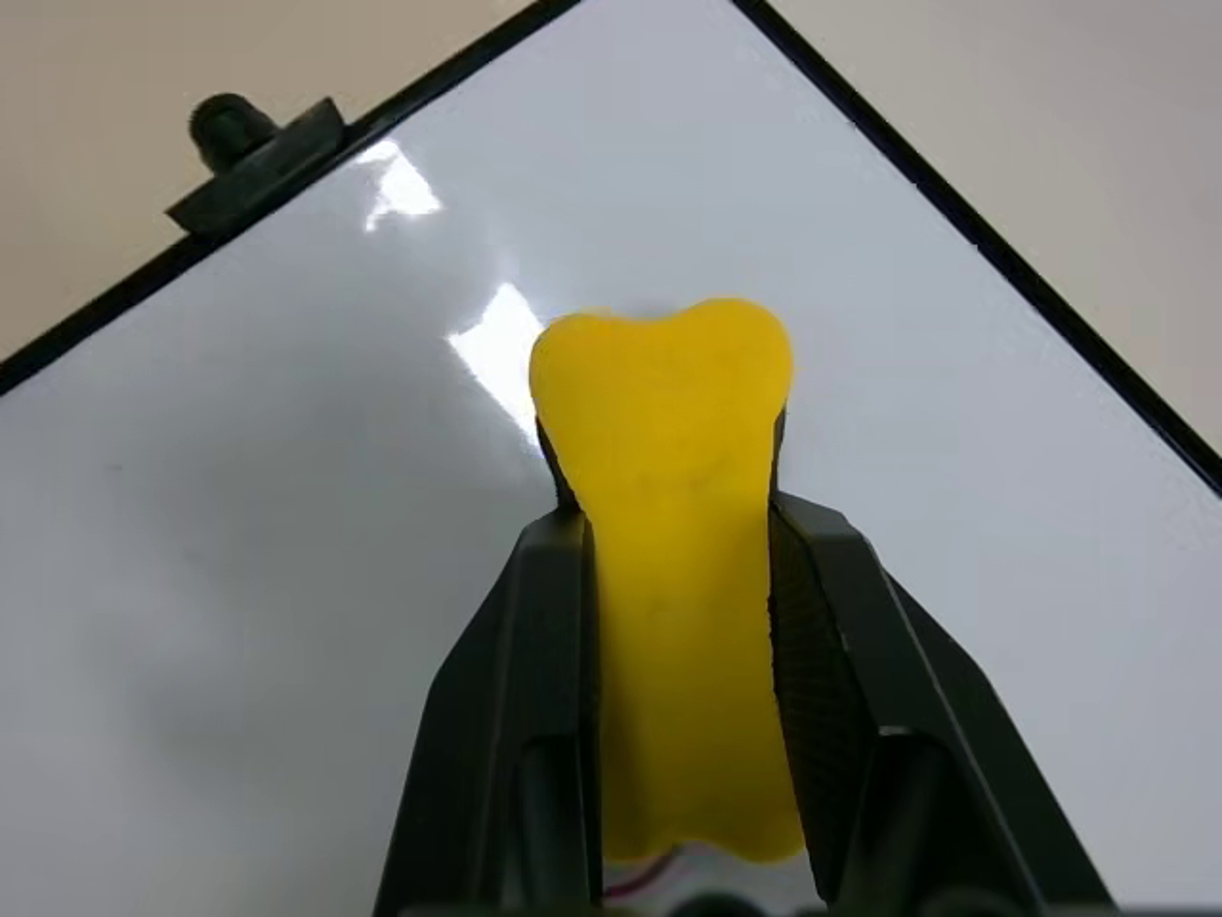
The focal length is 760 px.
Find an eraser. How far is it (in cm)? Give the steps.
Pixel: (669, 575)
Edges: (660, 317), (671, 846)
Size in the image = √((671 − 660)² + (846 − 317)²) = 529 px
Physical size ≈ 6.5 cm
Depth = focal length × physical size ÷ size in the image = 760 × 6.5 ÷ 529 = 9.3 cm
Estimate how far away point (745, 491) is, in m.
0.095
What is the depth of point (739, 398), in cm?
9.9
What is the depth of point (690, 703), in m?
0.088
